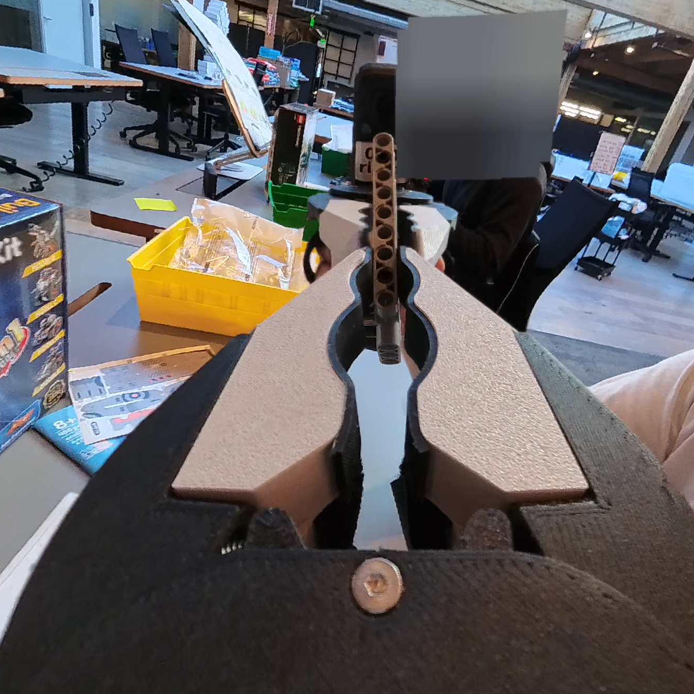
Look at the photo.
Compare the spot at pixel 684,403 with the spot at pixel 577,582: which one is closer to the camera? the spot at pixel 577,582
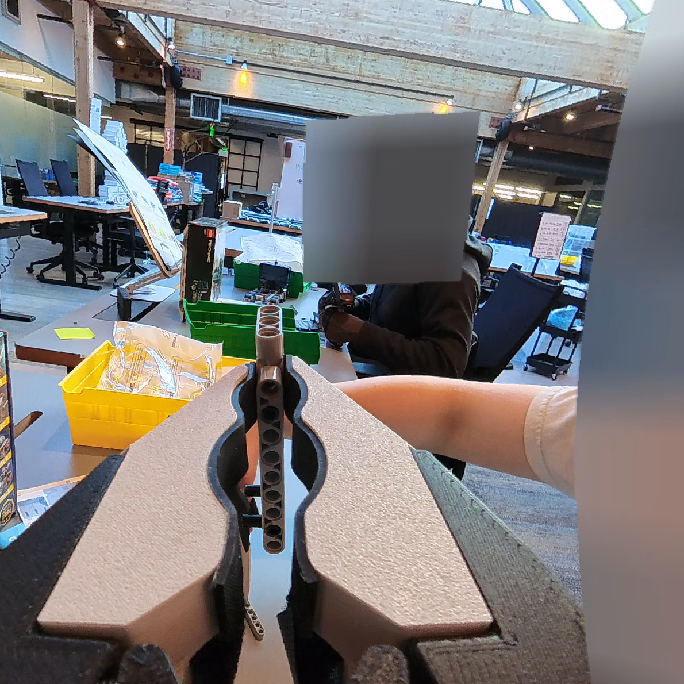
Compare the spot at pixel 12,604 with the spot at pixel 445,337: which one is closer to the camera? the spot at pixel 12,604
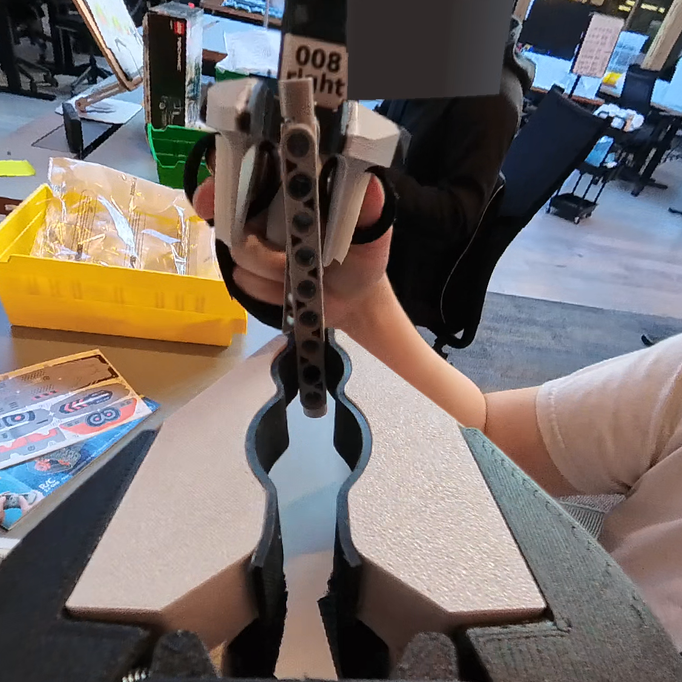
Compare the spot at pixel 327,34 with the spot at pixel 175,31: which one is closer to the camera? the spot at pixel 327,34
